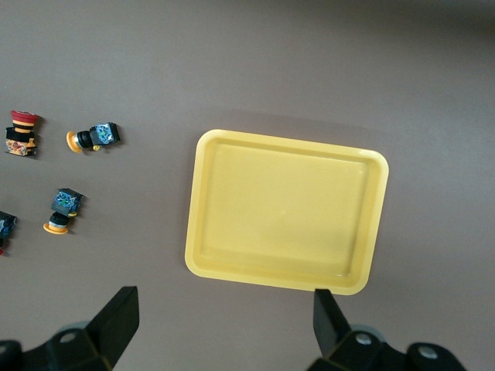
the yellow tray width across (centimetres) ... 33.5
distance the yellow tray located at (286, 142) to the yellow buttons located at (63, 209) (centimetres) ... 41.0
